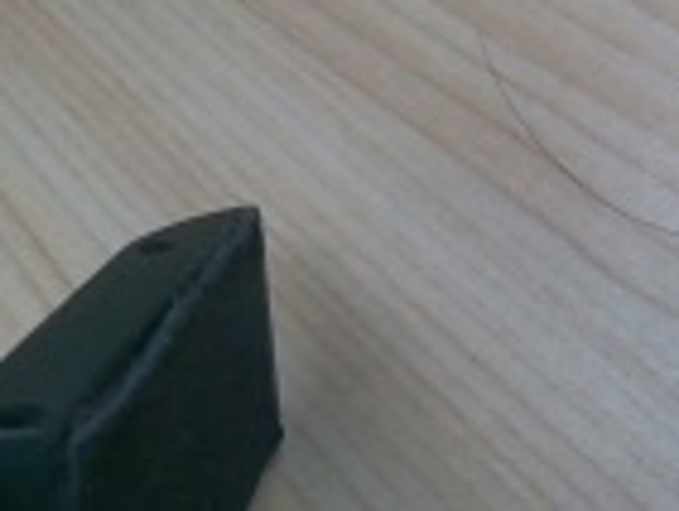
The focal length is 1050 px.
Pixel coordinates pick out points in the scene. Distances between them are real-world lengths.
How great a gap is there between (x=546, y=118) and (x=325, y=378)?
4.0 centimetres

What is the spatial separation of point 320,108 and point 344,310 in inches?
1.07

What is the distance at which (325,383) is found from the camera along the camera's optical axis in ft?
0.38

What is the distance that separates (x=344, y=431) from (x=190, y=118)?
0.04 meters

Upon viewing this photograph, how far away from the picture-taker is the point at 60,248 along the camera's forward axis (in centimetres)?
13.1

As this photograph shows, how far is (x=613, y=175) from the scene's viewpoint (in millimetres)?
120

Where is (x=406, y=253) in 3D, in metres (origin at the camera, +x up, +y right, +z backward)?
(0.000, 0.008, -0.121)

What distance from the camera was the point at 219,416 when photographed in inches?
3.32

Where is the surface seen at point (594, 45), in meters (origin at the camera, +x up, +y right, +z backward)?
(0.026, 0.032, -0.128)

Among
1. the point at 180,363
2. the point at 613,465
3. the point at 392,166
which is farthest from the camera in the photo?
the point at 392,166

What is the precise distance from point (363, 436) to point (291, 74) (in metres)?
0.05

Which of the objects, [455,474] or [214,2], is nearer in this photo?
[455,474]

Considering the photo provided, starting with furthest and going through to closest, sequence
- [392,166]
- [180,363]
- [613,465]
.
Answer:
[392,166]
[613,465]
[180,363]

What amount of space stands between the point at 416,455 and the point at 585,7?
0.06 m

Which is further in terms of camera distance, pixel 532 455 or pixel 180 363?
pixel 532 455

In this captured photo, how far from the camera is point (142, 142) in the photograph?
0.444 ft

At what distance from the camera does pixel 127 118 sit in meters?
0.14

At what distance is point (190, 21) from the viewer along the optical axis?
0.466ft

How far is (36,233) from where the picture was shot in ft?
0.43

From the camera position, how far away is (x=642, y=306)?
0.11 m

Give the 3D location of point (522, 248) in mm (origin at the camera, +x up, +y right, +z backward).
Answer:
(1, 21, -119)
